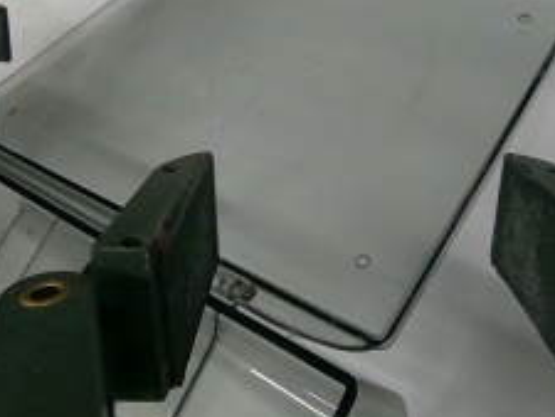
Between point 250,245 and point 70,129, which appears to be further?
point 70,129

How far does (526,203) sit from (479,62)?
3.15 inches

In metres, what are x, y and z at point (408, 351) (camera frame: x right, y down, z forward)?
(0.032, 0.035, 0.132)

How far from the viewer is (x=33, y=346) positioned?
0.200ft

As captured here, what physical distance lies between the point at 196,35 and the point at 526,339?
170 millimetres

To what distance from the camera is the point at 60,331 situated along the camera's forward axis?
0.063 meters

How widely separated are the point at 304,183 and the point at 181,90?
76 mm

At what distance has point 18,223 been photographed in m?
0.226

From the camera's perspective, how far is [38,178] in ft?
0.517

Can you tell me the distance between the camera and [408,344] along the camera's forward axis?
0.133 metres

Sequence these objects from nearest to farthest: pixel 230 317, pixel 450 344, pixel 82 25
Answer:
pixel 230 317 → pixel 450 344 → pixel 82 25

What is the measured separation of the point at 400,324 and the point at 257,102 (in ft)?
0.321

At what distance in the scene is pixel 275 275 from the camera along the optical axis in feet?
0.519

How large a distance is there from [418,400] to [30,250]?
6.23 inches

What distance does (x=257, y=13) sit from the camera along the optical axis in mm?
209

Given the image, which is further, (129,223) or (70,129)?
(70,129)

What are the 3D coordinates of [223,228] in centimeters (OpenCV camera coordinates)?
(-1.7, 0.6, 17.5)

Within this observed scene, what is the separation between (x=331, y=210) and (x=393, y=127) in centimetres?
3.1

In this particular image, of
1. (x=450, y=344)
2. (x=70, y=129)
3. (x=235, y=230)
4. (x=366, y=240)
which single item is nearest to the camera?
(x=450, y=344)

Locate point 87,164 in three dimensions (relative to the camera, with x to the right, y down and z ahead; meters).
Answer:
(-0.076, -0.018, 0.221)

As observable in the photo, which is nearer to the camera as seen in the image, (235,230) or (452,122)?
(452,122)

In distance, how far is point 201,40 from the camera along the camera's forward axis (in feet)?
0.718

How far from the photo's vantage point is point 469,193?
0.458 feet
